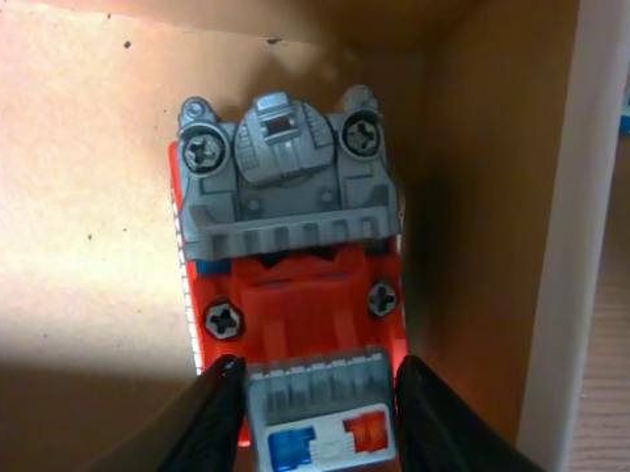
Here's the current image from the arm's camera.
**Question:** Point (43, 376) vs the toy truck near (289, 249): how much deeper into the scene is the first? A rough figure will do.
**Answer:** Point (43, 376) sits 6 centimeters further back.

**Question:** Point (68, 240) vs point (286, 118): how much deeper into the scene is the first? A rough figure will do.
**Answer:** Point (68, 240) sits 6 centimeters further back.

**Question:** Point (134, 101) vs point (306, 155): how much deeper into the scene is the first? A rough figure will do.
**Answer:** Point (134, 101) sits 5 centimeters further back.

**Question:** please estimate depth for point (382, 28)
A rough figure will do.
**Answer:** It's 15 centimeters away.

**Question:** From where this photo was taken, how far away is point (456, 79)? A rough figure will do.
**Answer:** Looks like 13 centimeters.

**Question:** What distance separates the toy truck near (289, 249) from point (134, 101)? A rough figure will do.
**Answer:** It comes to 10 centimeters.

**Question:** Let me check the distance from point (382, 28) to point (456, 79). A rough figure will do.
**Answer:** Just about 4 centimeters.

